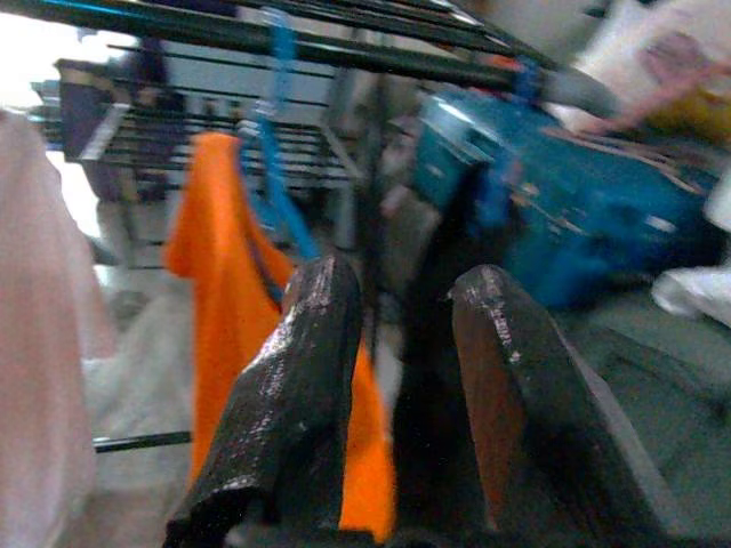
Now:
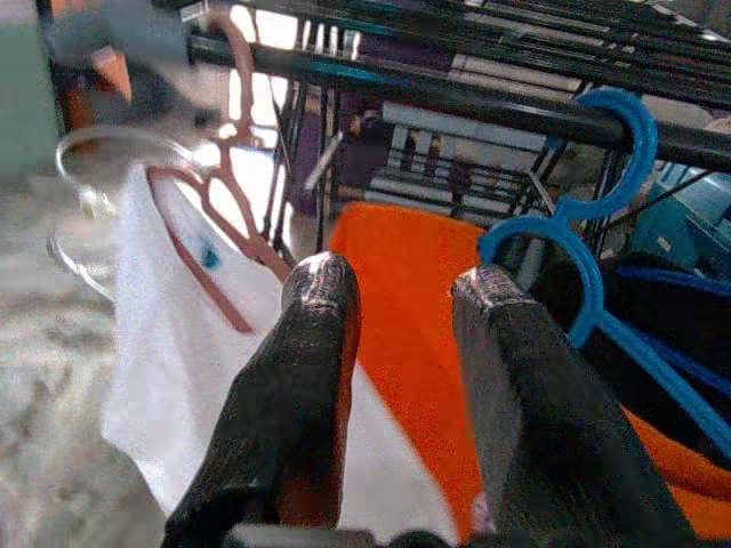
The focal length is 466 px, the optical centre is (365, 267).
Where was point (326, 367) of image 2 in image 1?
on the gripper
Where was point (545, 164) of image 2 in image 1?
[331, 113]
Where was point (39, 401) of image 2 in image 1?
out of view
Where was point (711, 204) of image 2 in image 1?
[458, 129]
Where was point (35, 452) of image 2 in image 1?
out of view
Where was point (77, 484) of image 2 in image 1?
out of view
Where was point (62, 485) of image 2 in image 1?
out of view
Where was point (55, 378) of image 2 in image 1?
out of view
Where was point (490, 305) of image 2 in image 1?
on the gripper
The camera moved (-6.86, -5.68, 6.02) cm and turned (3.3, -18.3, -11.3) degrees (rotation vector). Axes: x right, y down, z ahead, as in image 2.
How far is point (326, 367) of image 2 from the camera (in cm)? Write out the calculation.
In image 1: it moves with the camera, so can't triangulate
Depth by eye: about 6.4 cm
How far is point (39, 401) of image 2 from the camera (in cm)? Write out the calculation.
In image 1: out of view, so can't triangulate
Depth by eye: about 99.7 cm
